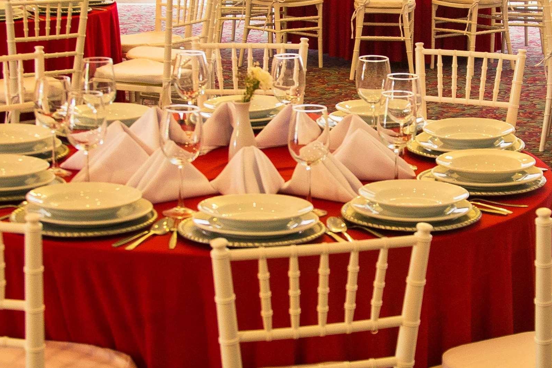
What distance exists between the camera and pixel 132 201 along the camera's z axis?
8.23ft

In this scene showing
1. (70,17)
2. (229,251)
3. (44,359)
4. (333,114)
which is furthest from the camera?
(70,17)

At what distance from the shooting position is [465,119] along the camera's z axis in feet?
10.7

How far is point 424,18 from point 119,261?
6.71m

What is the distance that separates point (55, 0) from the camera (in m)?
5.24

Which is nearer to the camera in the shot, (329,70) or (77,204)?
(77,204)

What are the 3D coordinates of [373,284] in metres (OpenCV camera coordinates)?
(0.20, 0.21, 2.33)

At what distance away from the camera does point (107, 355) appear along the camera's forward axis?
8.03ft

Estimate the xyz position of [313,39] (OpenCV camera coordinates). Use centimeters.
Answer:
(31, -117, 917)

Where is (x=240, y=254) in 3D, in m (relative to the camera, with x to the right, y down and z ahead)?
(-0.06, 0.12, 1.89)

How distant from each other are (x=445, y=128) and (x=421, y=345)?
0.88 m

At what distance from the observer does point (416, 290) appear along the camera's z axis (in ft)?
6.51

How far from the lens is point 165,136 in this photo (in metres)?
2.85

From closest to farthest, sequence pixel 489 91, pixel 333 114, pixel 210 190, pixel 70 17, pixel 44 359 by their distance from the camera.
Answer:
pixel 44 359, pixel 210 190, pixel 333 114, pixel 70 17, pixel 489 91

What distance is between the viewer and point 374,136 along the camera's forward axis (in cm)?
291

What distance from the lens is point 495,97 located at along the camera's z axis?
10.6 ft

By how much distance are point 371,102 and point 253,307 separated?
1.02 meters

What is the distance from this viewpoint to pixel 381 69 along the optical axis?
3.21 meters

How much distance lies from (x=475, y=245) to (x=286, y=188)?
0.50m

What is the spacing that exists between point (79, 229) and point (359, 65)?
595 centimetres

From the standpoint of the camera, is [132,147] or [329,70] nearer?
[132,147]

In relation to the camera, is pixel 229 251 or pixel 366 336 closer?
pixel 229 251

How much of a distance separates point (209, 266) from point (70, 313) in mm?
371
